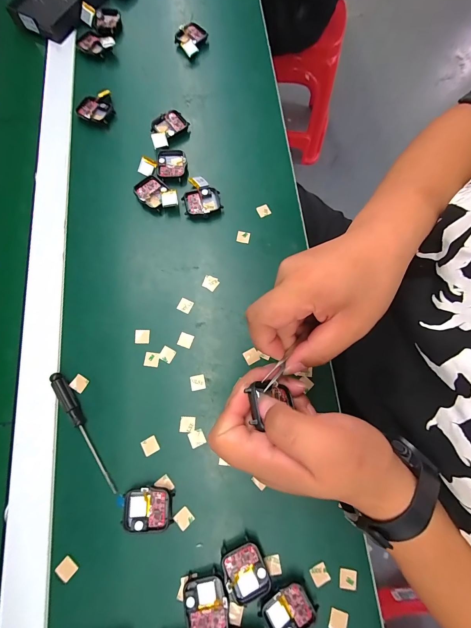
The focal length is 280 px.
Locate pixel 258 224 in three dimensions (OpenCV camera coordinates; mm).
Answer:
(30, -116, 360)

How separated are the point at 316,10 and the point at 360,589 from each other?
1277mm

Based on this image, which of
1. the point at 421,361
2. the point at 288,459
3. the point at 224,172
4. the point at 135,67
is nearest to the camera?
the point at 288,459

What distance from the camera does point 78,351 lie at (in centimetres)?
30.6

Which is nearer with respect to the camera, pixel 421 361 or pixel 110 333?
pixel 421 361

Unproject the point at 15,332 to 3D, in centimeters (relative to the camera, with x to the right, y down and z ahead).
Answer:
(-25.6, 2.2, 32.4)

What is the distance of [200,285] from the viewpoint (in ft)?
1.095

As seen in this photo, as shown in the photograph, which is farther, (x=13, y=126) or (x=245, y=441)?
(x=13, y=126)

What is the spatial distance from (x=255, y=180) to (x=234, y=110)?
125 millimetres

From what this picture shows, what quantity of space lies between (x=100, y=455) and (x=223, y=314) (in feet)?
0.632

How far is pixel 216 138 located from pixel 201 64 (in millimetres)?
141

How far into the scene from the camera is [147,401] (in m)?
0.297

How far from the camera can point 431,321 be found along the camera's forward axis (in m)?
0.228

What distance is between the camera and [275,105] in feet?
1.337

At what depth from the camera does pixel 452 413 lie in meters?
0.204

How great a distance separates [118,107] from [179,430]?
0.442m

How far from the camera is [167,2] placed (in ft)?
1.552

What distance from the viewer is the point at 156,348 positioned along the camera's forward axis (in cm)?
31.2

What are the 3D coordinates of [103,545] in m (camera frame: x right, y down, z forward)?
(-0.126, 0.222, 0.265)

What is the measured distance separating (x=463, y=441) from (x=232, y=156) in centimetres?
40.2

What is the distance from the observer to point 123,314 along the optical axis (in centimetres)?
32.1

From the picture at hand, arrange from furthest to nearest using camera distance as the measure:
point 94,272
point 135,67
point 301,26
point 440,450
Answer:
point 301,26, point 135,67, point 94,272, point 440,450

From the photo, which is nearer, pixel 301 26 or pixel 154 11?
pixel 154 11
